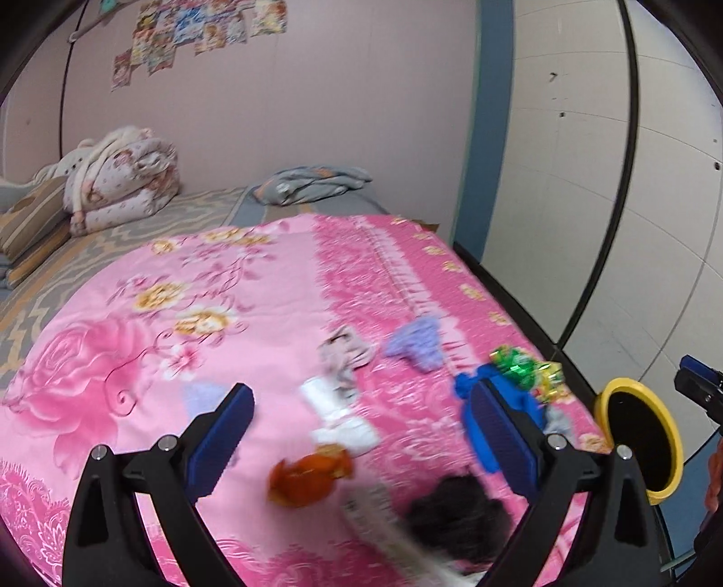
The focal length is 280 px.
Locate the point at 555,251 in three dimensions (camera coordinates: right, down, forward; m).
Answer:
(0.815, -0.236, 0.944)

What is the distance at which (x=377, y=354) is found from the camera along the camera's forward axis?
0.331 m

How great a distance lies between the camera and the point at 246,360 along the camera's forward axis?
0.303 metres

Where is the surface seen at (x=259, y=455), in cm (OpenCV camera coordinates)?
(-9.1, 13.3, 21.1)

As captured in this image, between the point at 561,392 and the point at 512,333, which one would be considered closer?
the point at 561,392

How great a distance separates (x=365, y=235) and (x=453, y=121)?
53.32 inches

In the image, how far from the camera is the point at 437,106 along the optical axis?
1308mm

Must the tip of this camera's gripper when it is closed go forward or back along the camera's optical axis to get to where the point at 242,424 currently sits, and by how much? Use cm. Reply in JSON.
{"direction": "back", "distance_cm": 3.7}

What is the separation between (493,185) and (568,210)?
569 millimetres

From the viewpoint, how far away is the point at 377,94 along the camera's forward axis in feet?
4.085

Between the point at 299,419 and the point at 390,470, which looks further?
the point at 299,419

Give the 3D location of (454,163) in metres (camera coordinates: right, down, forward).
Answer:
(0.594, -0.924, 1.538)

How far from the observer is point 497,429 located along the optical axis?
0.081 m

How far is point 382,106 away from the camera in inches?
50.86

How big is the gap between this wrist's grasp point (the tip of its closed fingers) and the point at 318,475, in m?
0.105

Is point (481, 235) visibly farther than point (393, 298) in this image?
Yes

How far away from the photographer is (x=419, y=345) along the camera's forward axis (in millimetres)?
292

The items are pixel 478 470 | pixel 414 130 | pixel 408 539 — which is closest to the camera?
pixel 408 539

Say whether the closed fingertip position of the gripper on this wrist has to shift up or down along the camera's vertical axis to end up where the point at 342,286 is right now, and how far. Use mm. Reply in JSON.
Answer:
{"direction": "up", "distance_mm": 69}

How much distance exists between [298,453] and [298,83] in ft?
5.534

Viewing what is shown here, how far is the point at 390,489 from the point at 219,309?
1.103ft

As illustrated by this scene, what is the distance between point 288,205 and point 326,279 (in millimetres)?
713

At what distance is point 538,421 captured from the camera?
0.205m

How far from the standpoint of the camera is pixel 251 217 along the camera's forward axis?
0.912m

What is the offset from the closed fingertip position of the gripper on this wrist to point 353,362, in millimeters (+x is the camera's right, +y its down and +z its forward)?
(-9, 25, 165)

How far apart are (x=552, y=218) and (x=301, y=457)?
123.1 cm

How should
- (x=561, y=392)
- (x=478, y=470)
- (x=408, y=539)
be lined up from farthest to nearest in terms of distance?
1. (x=561, y=392)
2. (x=478, y=470)
3. (x=408, y=539)
